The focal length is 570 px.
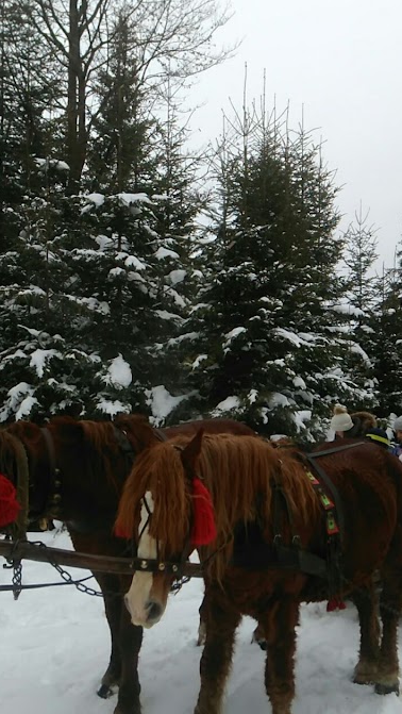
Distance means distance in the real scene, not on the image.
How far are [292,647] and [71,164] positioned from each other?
1011cm

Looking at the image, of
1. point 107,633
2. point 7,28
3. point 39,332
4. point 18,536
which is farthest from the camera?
point 7,28

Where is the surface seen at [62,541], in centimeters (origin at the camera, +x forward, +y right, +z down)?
(826, -200, 266)

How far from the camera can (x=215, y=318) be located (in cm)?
925

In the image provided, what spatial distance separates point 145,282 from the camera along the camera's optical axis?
912cm

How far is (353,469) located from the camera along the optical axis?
362cm

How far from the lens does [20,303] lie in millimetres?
8904

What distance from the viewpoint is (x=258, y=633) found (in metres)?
4.34

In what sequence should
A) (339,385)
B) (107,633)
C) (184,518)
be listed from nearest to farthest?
(184,518)
(107,633)
(339,385)

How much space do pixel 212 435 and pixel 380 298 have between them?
17224mm

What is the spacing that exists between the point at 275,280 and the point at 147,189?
2.87m

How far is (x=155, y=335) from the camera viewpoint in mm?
9745

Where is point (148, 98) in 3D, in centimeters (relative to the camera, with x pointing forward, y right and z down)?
(1363, -124, -610)

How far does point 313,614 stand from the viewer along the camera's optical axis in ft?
16.5

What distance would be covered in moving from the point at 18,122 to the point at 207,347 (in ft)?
23.4

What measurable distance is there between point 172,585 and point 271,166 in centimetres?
933

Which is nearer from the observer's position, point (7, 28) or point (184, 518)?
point (184, 518)

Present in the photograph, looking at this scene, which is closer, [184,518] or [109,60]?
[184,518]

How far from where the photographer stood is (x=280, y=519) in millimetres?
2974

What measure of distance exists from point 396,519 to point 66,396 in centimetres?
580

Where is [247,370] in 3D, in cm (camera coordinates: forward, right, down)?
(909, 74, 22)

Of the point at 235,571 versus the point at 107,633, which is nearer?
the point at 235,571

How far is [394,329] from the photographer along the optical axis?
1576 centimetres
